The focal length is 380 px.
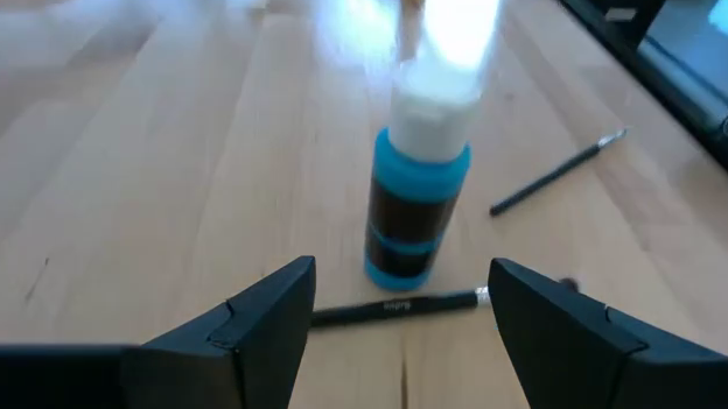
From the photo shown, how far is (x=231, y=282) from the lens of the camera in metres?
0.177

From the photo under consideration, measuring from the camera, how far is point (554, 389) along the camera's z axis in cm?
7.5

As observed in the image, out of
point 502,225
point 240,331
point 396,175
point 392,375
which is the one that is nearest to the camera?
point 240,331

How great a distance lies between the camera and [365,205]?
0.697ft

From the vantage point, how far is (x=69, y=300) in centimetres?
16.7

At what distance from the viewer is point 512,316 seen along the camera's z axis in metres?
0.091

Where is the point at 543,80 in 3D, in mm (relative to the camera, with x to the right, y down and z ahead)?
(150, -104, 315)

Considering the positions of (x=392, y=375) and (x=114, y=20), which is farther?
(x=114, y=20)

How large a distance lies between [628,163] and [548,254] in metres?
0.109

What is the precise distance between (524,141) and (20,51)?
402mm

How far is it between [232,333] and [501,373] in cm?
13.0

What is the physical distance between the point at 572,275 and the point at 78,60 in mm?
386

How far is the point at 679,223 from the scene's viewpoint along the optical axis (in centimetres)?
21.5

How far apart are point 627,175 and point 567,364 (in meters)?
0.220

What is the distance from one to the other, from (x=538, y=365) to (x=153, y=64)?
33.9 cm

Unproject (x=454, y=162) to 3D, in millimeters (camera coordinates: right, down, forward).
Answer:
(30, -14, 125)

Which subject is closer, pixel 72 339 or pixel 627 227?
pixel 72 339

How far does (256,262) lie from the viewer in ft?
0.606

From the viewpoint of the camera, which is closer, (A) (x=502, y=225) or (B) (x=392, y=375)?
(B) (x=392, y=375)

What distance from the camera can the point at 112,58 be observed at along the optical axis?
12.11 inches

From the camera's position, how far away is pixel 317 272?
0.183 m

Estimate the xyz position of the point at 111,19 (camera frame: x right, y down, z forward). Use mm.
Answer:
(-238, -174, 354)

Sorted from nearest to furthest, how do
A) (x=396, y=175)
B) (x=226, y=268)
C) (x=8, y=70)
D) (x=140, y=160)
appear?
(x=396, y=175) → (x=226, y=268) → (x=140, y=160) → (x=8, y=70)
